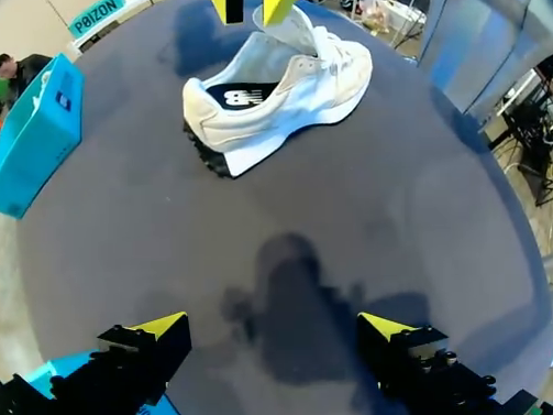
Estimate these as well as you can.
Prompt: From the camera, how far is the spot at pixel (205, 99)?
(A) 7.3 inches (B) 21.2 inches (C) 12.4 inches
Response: A

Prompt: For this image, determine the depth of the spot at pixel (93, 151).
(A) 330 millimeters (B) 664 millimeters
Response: A

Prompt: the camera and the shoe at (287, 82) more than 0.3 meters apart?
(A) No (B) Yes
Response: A

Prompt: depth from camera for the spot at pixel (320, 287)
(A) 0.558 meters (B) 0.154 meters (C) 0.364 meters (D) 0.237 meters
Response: D

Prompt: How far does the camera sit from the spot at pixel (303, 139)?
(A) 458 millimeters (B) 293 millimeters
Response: B

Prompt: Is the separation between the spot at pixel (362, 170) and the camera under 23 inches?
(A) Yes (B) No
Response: A

